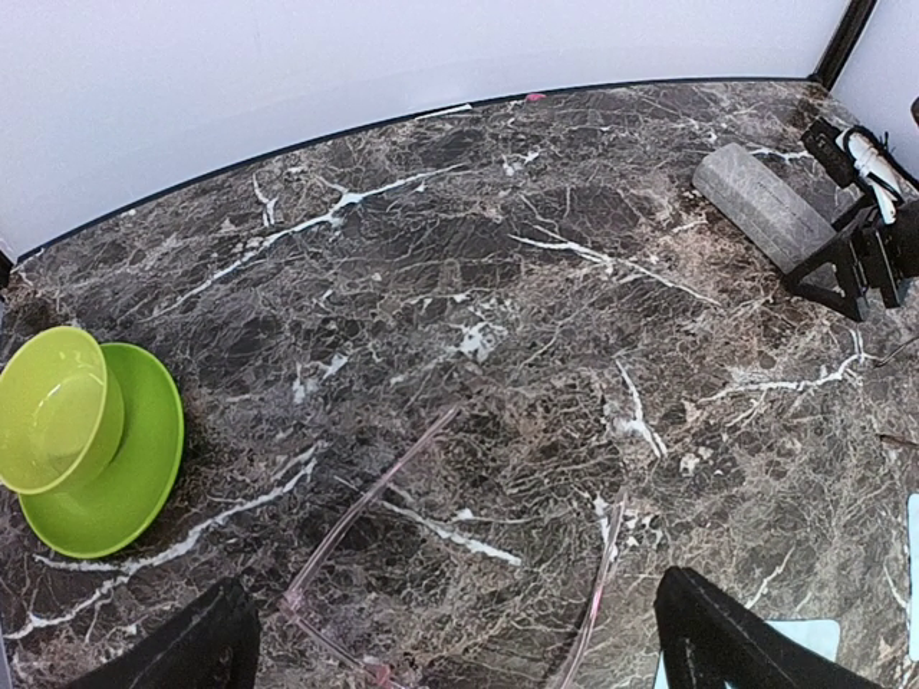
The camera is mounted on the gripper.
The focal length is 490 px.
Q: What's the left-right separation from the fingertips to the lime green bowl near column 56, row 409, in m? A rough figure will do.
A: Left by 0.28 m
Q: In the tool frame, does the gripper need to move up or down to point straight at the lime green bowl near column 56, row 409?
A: Down
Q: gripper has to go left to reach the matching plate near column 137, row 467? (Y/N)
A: Y
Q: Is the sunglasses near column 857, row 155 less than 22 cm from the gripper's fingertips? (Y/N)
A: N
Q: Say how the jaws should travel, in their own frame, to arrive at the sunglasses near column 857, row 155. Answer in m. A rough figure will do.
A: Right by 0.30 m / up by 0.11 m / forward by 0.23 m
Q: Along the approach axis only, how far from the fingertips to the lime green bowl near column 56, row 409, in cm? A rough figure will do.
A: Approximately 16 cm
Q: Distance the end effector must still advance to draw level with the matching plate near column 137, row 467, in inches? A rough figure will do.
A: Approximately 6 in
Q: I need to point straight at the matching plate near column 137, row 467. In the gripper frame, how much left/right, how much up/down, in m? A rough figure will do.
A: Left by 0.20 m / down by 0.09 m
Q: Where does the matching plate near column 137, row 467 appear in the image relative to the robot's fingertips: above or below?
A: Above
